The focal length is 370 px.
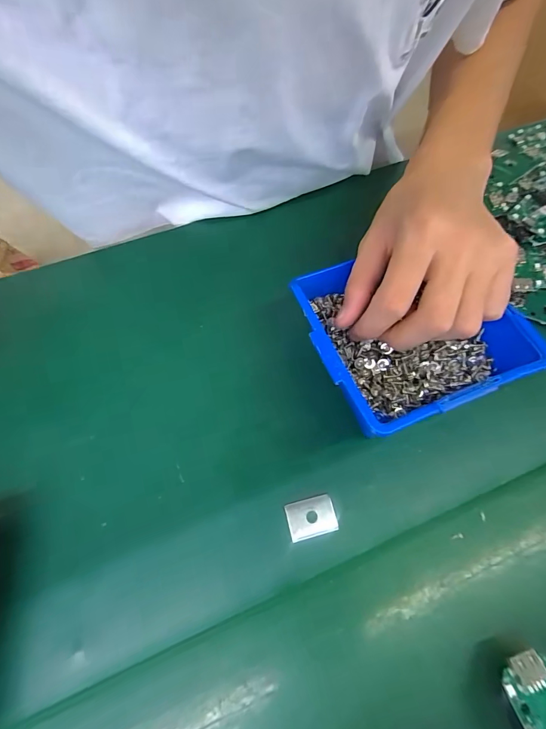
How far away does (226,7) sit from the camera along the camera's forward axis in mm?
156

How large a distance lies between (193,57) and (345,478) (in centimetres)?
24.3

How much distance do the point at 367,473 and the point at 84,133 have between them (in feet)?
0.866

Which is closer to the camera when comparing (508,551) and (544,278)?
(508,551)

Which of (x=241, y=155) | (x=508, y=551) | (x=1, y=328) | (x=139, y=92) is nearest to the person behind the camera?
(x=139, y=92)

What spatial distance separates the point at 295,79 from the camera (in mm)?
196

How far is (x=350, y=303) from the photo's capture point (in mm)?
222

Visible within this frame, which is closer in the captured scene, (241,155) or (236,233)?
(241,155)

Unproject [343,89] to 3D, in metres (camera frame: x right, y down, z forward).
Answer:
(0.043, -0.167, 0.213)

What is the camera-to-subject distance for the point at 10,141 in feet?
0.676

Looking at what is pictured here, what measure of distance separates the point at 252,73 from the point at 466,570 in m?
0.297

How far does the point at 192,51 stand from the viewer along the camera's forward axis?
0.174 meters

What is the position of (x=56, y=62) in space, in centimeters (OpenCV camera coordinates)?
(-10.3, -14.5, 17.2)

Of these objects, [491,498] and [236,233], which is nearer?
[491,498]

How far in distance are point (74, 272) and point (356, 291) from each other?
10.60 inches

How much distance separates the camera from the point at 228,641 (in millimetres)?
212

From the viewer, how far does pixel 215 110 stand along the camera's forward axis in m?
0.207

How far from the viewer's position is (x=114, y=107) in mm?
198

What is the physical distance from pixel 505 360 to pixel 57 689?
0.296m

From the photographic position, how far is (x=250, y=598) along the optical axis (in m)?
0.211

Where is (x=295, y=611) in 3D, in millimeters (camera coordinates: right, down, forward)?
(13, 136, 210)

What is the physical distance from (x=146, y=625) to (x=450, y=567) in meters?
0.172

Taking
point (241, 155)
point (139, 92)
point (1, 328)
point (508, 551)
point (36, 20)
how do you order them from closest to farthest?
point (36, 20), point (139, 92), point (508, 551), point (241, 155), point (1, 328)
